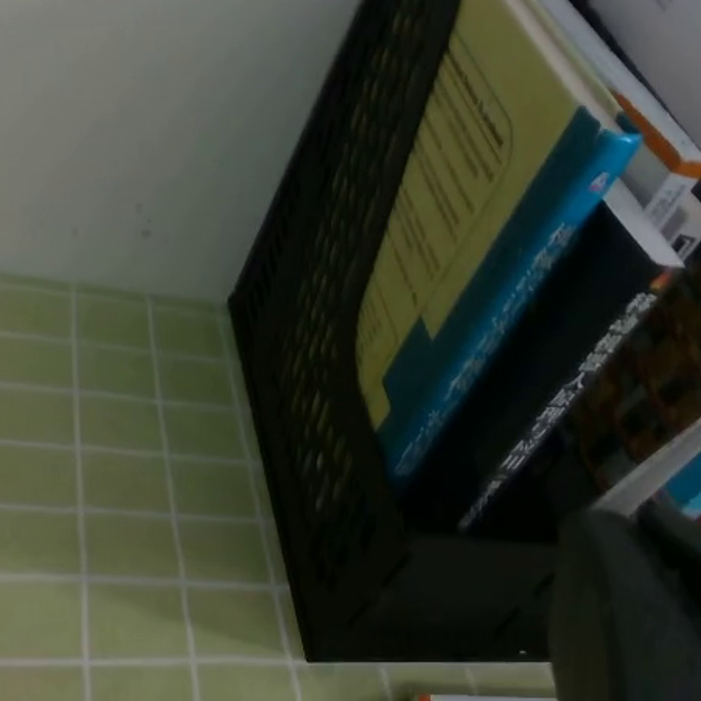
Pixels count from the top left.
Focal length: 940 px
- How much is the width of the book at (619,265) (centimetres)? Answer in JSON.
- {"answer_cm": 3.5}
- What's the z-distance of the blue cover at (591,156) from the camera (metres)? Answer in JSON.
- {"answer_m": 0.321}
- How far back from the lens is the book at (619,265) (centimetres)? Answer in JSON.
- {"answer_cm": 33.1}
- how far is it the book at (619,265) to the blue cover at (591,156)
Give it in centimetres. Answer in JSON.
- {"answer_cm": 4.0}
